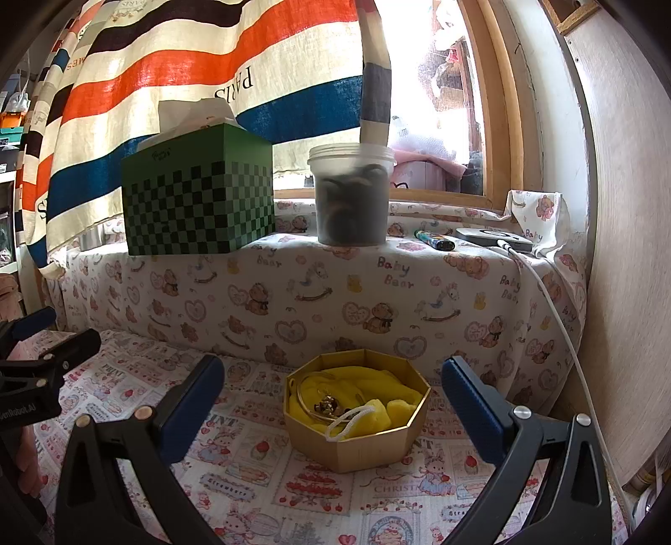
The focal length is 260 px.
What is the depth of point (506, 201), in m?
0.336
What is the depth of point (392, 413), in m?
0.170
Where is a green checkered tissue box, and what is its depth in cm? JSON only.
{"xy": [196, 192], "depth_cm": 22.1}
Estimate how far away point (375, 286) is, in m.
0.245
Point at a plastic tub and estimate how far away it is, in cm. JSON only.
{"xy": [350, 175], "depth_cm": 23.6}
